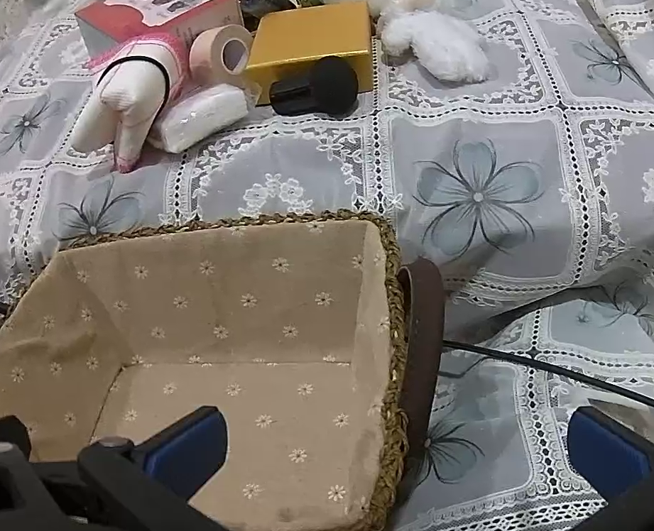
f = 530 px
The rolled white towel located at (204, 118) lies at roughly 13.1 inches from the camera.
The camera is separated from the white plush toy located at (434, 32) by 14.0 inches.
Of the spot at (360, 68) and the spot at (304, 524), the shallower in depth is the spot at (304, 524).
The range from the camera to the spot at (607, 254) is 11.5 inches.
A string stretched from the spot at (231, 509) to the rolled white towel located at (204, 118) would measure 9.4 inches.
The camera sees the spot at (293, 187) at a depth of 12.7 inches.
Out of the spot at (580, 49) and the spot at (231, 509), the one further from the camera is the spot at (580, 49).
The depth of the spot at (444, 390) is 11.5 inches.
